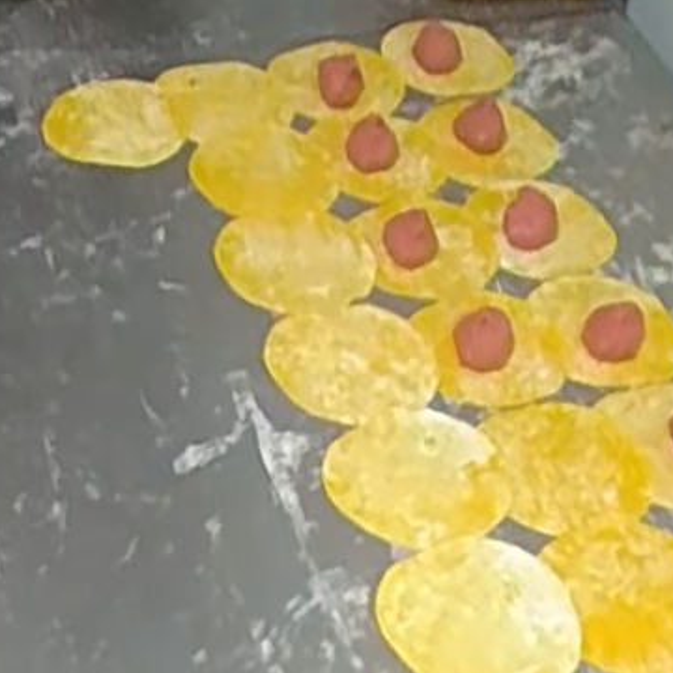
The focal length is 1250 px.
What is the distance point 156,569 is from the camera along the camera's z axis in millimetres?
579

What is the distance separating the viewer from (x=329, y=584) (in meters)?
0.58

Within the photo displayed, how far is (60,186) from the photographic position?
2.390ft

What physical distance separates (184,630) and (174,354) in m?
0.16

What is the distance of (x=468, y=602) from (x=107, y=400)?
204 mm

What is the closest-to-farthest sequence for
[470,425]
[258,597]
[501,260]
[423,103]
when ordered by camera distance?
[258,597], [470,425], [501,260], [423,103]

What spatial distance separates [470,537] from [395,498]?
0.132 feet

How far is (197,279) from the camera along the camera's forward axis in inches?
27.67

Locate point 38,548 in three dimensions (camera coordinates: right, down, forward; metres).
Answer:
(-0.138, 0.098, 0.575)

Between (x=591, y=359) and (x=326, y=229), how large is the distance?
168 mm

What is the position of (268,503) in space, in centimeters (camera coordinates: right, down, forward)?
(-3.3, 8.1, 60.6)

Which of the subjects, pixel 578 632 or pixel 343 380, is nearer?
pixel 578 632

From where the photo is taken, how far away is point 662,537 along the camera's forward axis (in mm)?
624

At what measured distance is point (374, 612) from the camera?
1.879 feet

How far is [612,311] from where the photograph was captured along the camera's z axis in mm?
709

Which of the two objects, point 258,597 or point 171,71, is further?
point 171,71

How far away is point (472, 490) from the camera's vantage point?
0.63 m

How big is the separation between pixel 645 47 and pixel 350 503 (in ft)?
1.53

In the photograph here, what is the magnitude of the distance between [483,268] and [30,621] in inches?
12.89

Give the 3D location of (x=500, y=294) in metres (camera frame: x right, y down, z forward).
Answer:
(0.093, -0.024, 0.716)

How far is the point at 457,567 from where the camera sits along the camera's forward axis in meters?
0.60

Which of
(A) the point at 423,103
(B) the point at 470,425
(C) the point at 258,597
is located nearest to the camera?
(C) the point at 258,597

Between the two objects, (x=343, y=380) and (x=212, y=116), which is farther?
(x=212, y=116)
